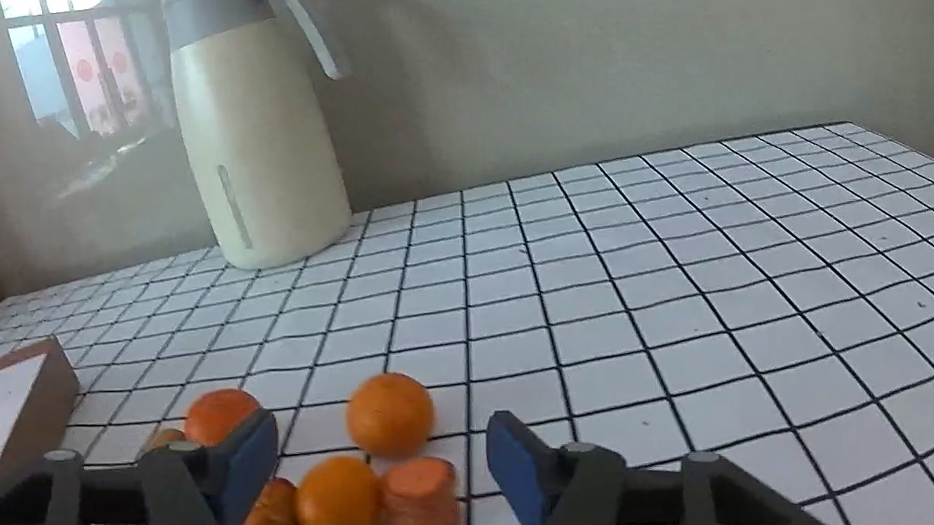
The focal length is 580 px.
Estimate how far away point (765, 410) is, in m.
0.205
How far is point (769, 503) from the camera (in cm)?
6.7
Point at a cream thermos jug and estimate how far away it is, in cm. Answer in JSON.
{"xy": [249, 115], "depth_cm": 46.2}
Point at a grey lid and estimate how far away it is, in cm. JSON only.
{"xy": [215, 4], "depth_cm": 42.9}
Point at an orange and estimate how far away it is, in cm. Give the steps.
Pixel: (390, 412)
Opposite edges: (354, 391), (426, 439)
Size in pixels = sqrt((426 - 354)^2 + (439 - 391)^2) = 87 px
Real size ≈ 3.8 cm
Depth = focal length * real size / size in pixels = 580 * 3.8 / 87 = 25.3 cm
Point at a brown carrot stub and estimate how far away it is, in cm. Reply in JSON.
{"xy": [419, 488], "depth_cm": 20.1}
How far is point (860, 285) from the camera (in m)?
0.246
